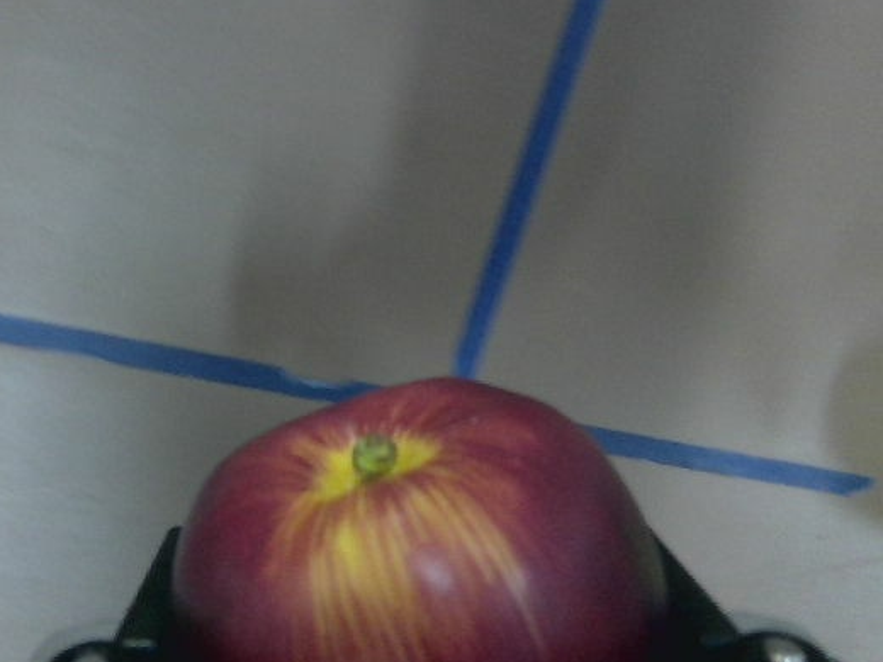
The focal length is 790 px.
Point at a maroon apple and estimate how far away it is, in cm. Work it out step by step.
Position in the image: (432, 525)
Edge pixels: (185, 526), (646, 526)
Size in the image = 646 - 185 = 461 px
Actual size ~ 8.5 cm
Depth = focal length * actual size / size in the image = 790 * 8.5 / 461 = 14.6 cm
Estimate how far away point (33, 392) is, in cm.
26.3
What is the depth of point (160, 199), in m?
0.255
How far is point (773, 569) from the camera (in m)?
0.325
